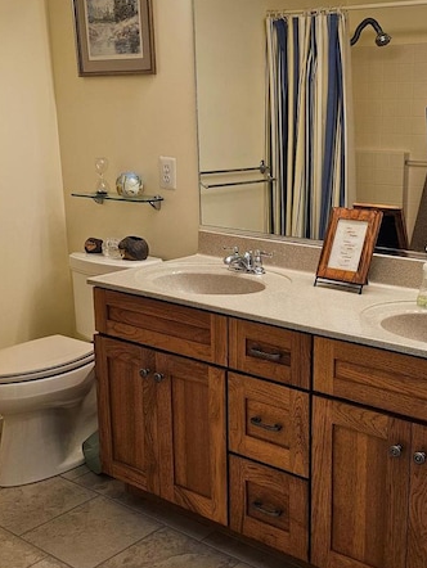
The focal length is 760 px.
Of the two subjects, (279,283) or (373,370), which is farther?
(279,283)

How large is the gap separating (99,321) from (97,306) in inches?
2.1

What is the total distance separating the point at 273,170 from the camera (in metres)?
2.67

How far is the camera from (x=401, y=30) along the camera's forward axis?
227 centimetres

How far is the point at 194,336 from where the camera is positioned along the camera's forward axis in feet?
7.60

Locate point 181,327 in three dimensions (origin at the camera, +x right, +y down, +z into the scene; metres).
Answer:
(-0.09, 0.13, 2.35)

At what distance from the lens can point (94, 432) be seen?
3170mm

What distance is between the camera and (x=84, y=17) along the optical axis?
3.20 metres

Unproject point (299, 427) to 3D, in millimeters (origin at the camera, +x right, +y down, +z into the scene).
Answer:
(237, 397, 2096)

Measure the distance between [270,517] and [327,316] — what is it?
2.07 feet

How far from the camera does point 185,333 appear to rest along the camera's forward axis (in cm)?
234

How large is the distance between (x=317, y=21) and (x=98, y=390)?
4.76 feet

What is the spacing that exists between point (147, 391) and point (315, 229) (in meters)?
0.78

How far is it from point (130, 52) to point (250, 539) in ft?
6.18

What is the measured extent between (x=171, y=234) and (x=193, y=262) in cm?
27

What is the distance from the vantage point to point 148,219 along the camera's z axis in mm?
3129

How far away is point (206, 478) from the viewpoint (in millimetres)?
2397

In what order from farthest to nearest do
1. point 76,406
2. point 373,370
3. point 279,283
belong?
point 76,406 > point 279,283 > point 373,370

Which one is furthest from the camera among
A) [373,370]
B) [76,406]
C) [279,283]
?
[76,406]

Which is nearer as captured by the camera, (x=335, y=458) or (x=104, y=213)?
(x=335, y=458)

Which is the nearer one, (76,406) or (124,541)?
(124,541)

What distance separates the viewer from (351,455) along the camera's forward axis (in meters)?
1.99

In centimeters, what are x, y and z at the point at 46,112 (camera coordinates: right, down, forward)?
(-72, -75, 343)
